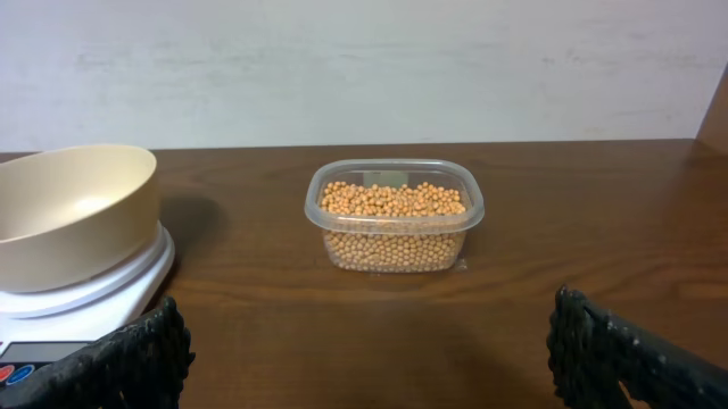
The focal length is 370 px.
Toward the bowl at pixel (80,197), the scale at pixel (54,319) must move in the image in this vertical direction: up.
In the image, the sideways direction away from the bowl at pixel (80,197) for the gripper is right.
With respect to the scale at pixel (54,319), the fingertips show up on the right side of the frame.
